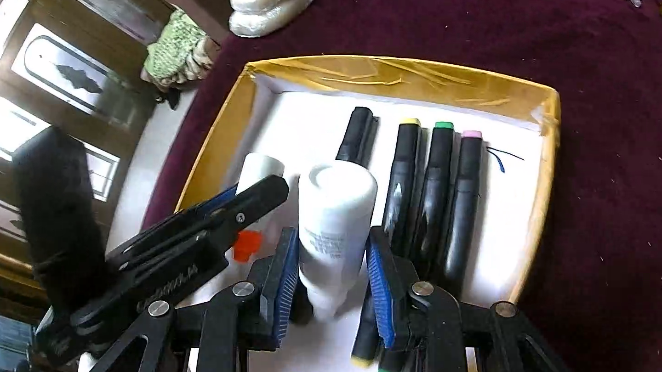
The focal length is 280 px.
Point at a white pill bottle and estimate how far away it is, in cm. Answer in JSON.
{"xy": [338, 193], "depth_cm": 9.9}
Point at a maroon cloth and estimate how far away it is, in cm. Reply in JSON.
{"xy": [516, 8], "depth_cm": 15.9}
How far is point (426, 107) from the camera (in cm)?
16.9
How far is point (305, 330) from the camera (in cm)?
16.0
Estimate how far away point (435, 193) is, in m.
0.138
